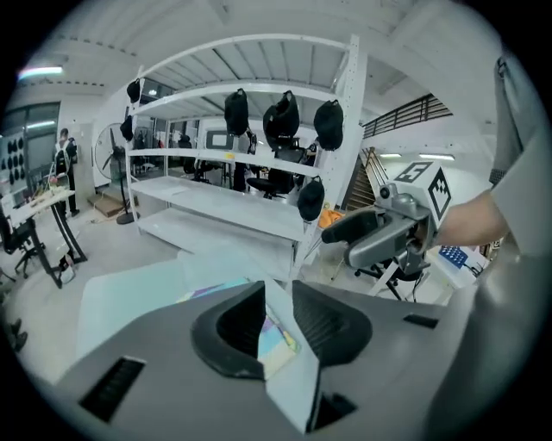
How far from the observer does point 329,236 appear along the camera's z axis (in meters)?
0.197

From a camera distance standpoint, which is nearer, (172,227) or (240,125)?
(240,125)

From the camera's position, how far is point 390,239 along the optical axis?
0.366ft

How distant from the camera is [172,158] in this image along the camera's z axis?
4071 millimetres

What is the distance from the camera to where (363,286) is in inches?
49.22

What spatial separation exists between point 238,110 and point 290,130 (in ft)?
0.953

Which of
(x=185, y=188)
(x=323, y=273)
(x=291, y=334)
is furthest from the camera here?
(x=323, y=273)

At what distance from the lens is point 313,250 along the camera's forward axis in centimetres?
135.6

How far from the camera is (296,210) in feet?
4.129

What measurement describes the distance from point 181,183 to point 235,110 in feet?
3.616

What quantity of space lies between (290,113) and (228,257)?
2.247 ft

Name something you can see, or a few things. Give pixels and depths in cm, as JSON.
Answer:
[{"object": "white shelf rack", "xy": [251, 159], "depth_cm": 69.9}]

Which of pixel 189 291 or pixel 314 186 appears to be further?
pixel 314 186

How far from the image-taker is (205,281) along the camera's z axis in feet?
1.146

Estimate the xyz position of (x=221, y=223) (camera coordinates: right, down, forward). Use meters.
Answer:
(-0.695, 0.051, 1.568)

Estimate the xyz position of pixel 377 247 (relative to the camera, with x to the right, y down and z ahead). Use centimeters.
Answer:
(10.6, 3.0, 11.4)

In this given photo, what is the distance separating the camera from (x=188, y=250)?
108.0cm

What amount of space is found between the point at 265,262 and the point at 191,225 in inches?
39.15
